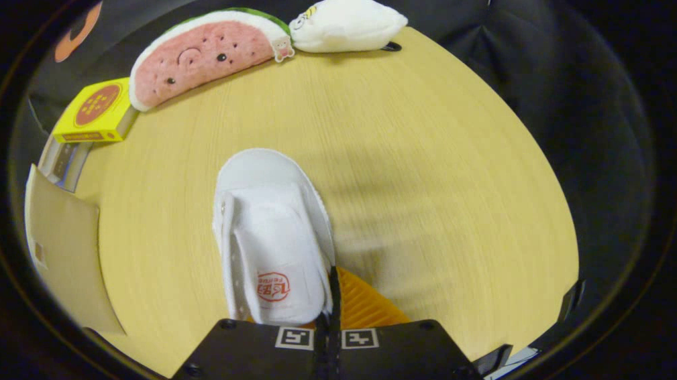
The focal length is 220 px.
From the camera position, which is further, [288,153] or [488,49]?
[488,49]

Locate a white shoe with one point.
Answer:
(272, 236)

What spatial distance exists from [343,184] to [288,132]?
97mm

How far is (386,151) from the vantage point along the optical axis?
216 mm

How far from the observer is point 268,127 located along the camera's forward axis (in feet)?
0.765

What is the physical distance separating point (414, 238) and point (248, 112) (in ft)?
0.843

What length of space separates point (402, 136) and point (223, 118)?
0.228m

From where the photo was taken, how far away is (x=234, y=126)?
0.237 meters

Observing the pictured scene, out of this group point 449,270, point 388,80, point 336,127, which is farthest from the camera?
point 388,80

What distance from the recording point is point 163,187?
0.631 ft

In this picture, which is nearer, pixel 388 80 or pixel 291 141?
pixel 291 141

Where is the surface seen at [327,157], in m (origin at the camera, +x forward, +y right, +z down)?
(0.212, -0.011, -0.037)

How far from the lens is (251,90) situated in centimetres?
27.2

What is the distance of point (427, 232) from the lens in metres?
0.174

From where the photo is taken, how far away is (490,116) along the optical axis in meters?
0.251

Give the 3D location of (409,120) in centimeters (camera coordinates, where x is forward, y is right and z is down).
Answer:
(23.9, 8.7, -9.6)

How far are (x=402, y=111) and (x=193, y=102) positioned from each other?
32.6 cm

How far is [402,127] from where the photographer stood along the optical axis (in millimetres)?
233
